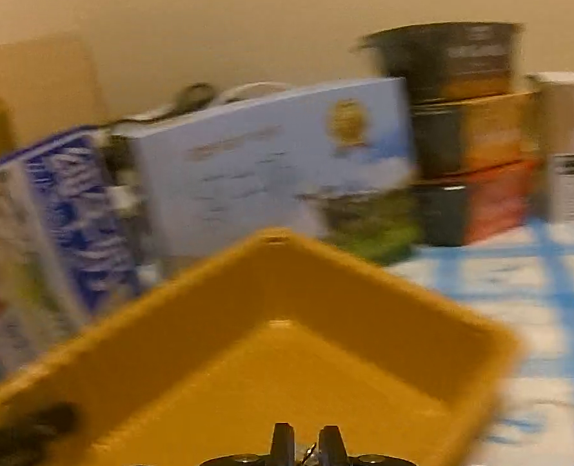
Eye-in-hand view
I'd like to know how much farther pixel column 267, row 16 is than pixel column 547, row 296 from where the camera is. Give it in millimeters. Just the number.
793

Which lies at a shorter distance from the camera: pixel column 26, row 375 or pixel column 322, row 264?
pixel column 26, row 375

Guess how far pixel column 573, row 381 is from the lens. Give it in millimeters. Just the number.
285

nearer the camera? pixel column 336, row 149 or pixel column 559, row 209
pixel column 336, row 149

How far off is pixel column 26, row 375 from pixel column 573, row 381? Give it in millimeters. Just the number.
363

